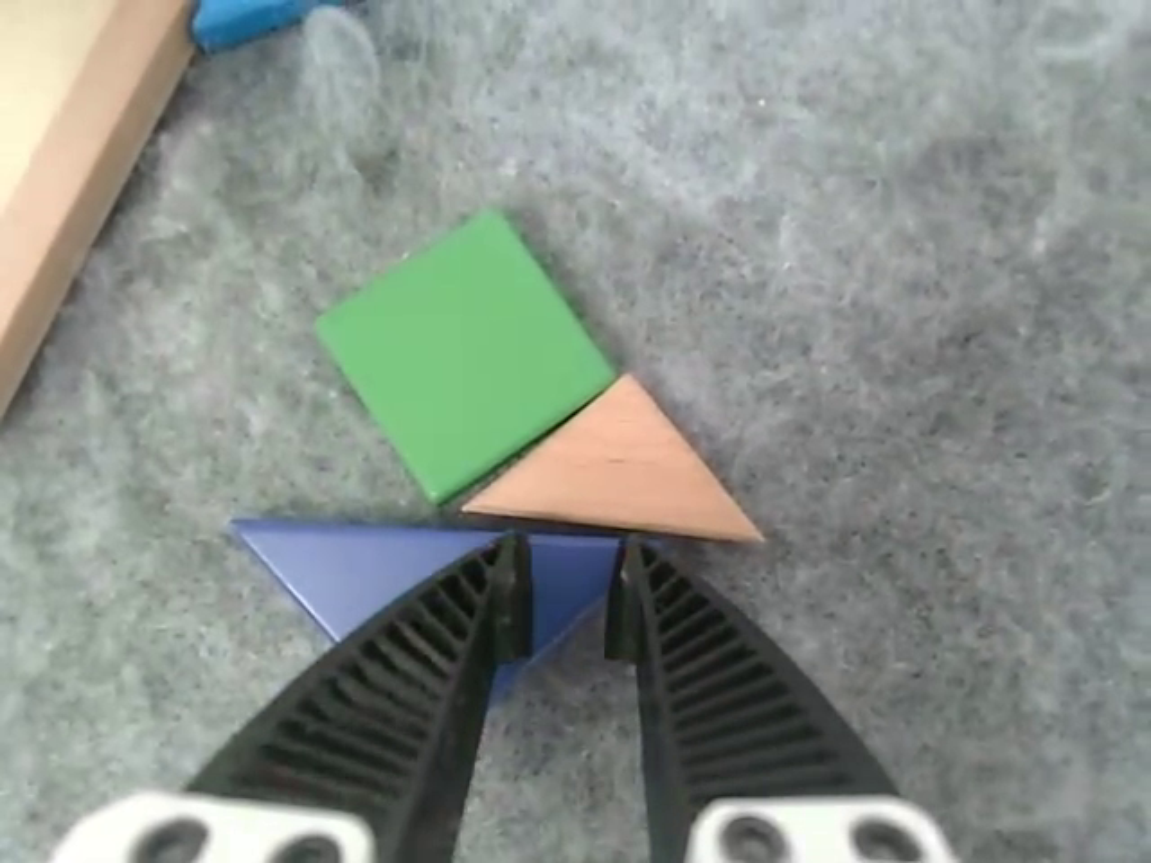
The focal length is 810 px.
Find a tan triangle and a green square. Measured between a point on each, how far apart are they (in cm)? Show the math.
Tan triangle: at (621, 471), depth ≈ 13.0 cm
Green square: at (463, 351), depth ≈ 13.1 cm
Difference across the image ≈ 3.2 cm
Depth difference = 13.1 − 13.0 = 0.1 cm
Distance = √(difference across the image² + depth difference²) = √(3.2² + 0.1²) = 3.2 cm
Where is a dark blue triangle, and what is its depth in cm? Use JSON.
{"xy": [360, 567], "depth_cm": 12.7}
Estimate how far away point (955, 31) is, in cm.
14.7
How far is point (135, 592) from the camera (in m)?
0.13
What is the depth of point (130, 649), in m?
0.13
